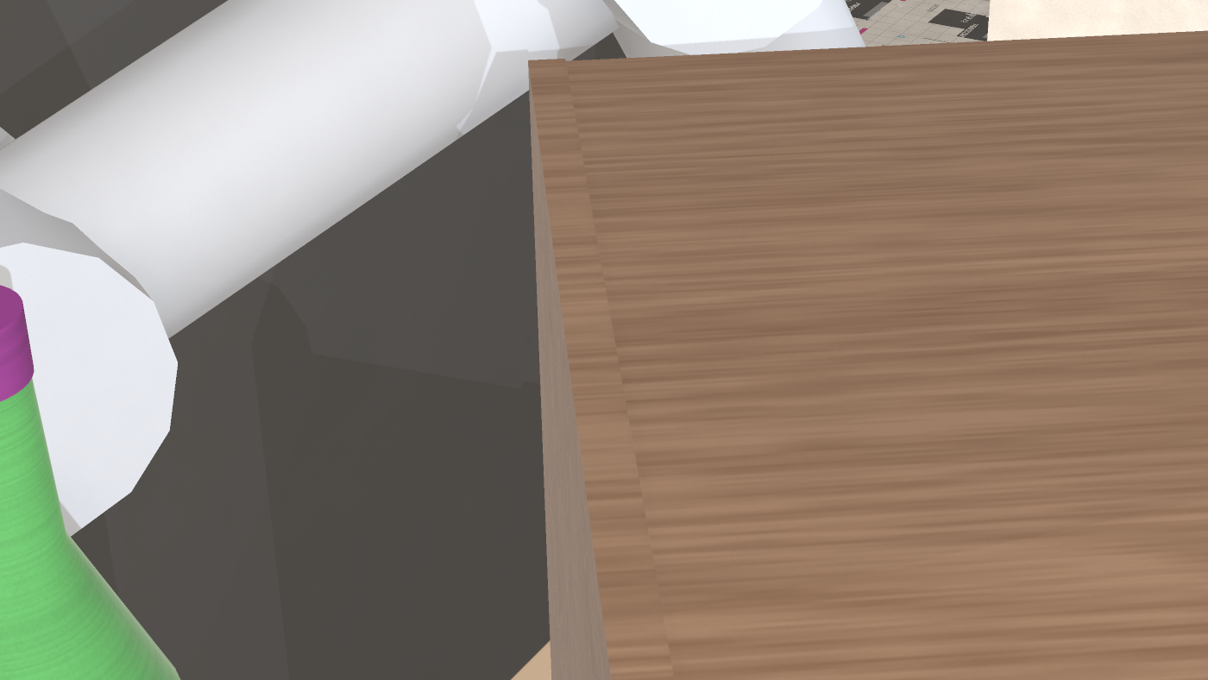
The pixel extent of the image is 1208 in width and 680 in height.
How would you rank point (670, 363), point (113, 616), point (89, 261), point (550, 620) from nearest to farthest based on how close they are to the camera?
point (670, 363)
point (113, 616)
point (89, 261)
point (550, 620)

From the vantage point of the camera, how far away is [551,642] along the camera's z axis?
2.087 ft

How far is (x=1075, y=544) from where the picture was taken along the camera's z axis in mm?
364

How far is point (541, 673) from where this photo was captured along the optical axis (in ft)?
2.781

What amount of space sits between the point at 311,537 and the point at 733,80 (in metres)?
0.593

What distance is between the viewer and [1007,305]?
43.9 centimetres

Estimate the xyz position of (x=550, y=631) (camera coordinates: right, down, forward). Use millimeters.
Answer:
(-16, 87, 639)

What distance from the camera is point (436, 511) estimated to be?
118.9cm

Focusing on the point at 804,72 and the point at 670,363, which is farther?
the point at 804,72

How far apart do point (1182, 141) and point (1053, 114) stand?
3.2 cm

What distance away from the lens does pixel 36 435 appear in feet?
1.621

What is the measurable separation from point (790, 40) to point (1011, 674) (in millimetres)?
360

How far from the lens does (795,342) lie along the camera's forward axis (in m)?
0.427

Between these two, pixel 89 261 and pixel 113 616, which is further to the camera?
pixel 89 261

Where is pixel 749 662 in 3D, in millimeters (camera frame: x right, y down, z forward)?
(23, 51, 337)

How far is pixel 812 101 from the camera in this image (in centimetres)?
53.5

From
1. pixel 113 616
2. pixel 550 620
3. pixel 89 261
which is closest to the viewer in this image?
pixel 113 616

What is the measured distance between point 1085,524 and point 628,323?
108 mm

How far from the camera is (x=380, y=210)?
42.20 inches

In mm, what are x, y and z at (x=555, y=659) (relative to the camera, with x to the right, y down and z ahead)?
(-14, 91, 612)

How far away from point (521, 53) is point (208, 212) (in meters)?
0.102

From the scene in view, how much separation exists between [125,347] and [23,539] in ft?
0.288

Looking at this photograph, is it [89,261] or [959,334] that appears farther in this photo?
[89,261]
